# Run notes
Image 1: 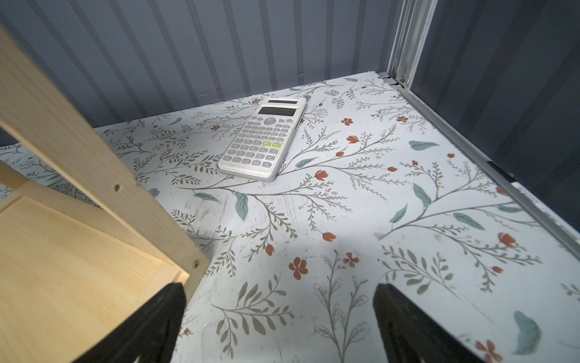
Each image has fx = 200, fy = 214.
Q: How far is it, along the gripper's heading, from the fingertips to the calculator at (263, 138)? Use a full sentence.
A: The remaining forward travel before the fingers are even with the calculator at (263, 138) is 217 mm.
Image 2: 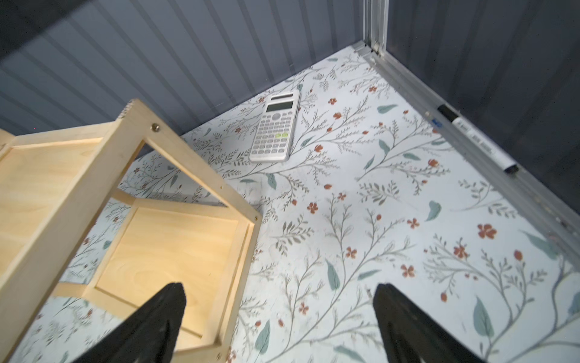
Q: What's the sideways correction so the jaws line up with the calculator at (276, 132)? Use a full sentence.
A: The side offset from the fingertips to the calculator at (276, 132) works out to 13 mm to the left.
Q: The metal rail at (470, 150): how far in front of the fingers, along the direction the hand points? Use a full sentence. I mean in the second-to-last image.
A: Along the gripper's pointing direction, the metal rail at (470, 150) lies ahead of the fingertips by 174 mm.
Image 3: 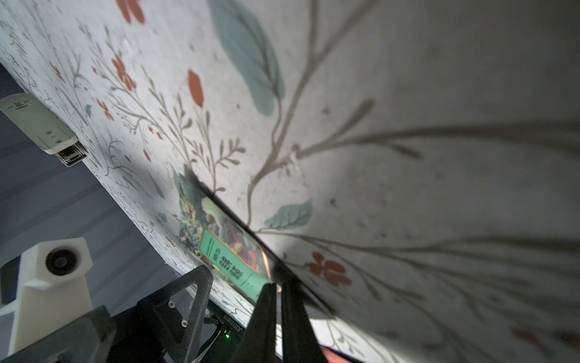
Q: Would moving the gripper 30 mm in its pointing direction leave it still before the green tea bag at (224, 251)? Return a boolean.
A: false
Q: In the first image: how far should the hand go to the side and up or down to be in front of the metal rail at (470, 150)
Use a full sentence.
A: Pointing the fingers straight at the metal rail at (470, 150) calls for a shift of 230 mm to the right and 5 mm up.
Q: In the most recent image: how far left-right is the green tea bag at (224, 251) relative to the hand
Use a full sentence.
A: Measured left/right from the fingertips, the green tea bag at (224, 251) sits 32 mm to the left.
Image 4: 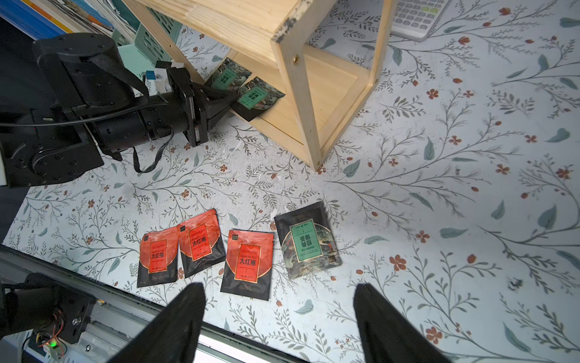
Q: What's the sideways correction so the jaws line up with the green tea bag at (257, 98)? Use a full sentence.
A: The TCP must translate sideways to align with the green tea bag at (257, 98), by 48 mm to the left.
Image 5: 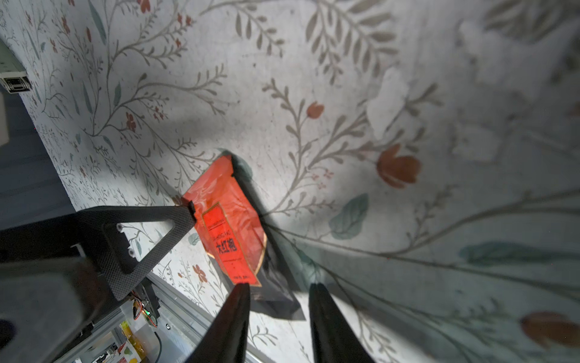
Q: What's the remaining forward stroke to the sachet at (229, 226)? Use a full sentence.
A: The remaining forward travel before the fingers are even with the sachet at (229, 226) is 28 mm.
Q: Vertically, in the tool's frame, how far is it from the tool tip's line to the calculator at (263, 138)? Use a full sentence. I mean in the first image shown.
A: The tool-frame vertical offset from the gripper line to the calculator at (263, 138) comes out to 6 mm up.
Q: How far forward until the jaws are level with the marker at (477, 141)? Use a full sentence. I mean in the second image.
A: Along the tool axis, the marker at (477, 141) sits beyond the tool tip by 229 mm.
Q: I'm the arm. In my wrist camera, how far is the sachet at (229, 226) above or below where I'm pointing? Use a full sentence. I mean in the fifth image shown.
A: The vertical component of the sachet at (229, 226)'s offset from the gripper axis, in the wrist image, is 14 mm up.
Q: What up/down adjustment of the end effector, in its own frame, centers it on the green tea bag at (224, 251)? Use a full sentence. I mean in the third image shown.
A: In the end effector frame, the vertical misalignment between the approach axis and the green tea bag at (224, 251) is 6 mm up.
